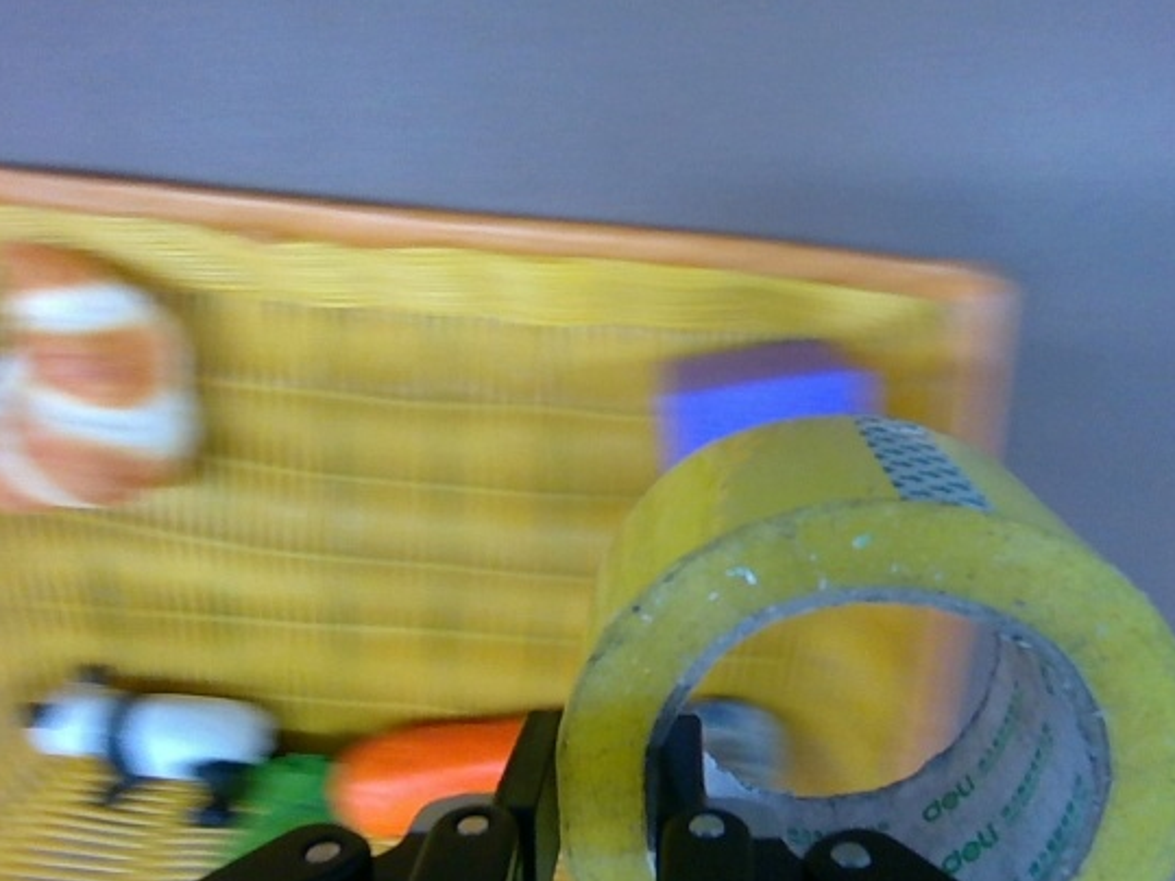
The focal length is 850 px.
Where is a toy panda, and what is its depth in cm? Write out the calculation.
Pixel: (149, 738)
Endpoints: (27, 720), (248, 769)
Span in the image = sqrt((248 - 27)^2 + (769 - 720)^2) = 226 px
Actual span: about 8.8 cm
Distance from the camera = focal length * actual span / span in the image = 850 * 8.8 / 226 = 33.1 cm
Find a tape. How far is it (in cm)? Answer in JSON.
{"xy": [1060, 803], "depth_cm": 15.3}
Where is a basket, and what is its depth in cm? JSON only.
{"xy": [373, 559], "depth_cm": 34.5}
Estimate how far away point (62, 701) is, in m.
0.335
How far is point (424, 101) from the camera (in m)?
0.295
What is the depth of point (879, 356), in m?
0.293
